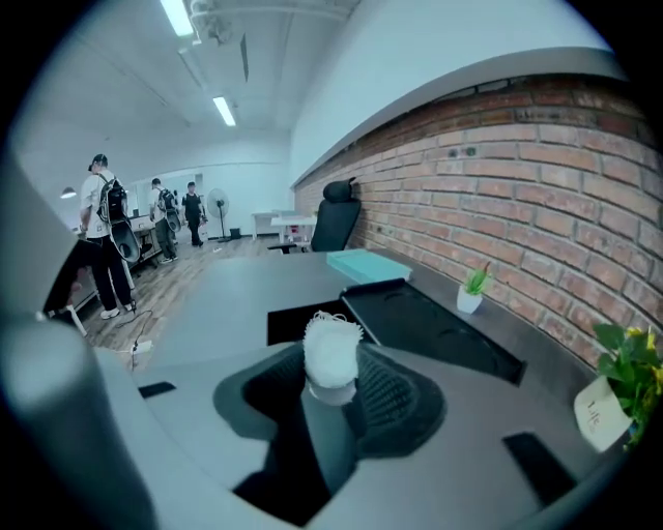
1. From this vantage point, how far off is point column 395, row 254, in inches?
29.2 inches
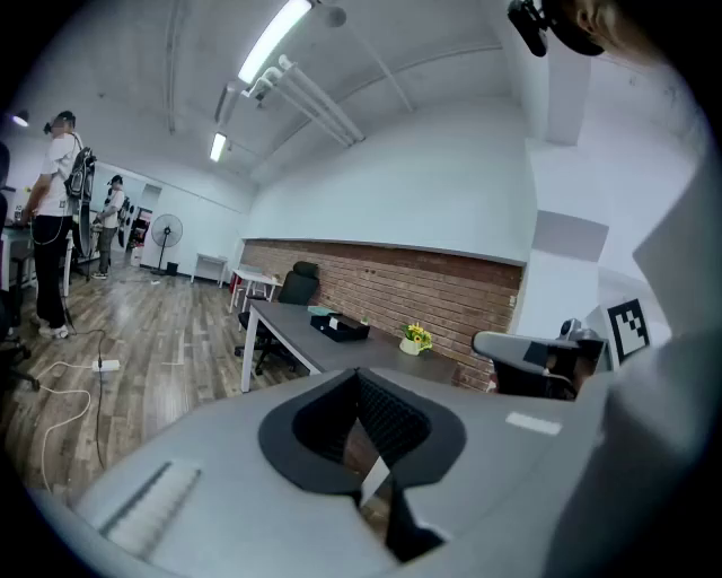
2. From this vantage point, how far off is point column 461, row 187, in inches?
39.7 inches
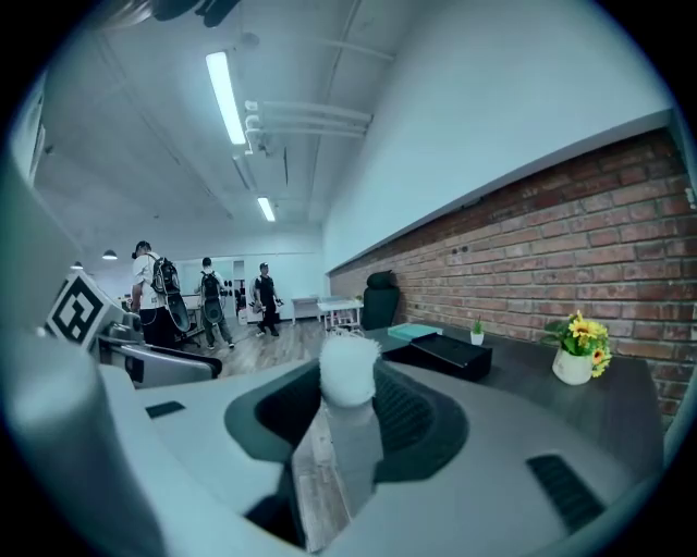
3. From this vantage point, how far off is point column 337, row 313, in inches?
87.2 inches
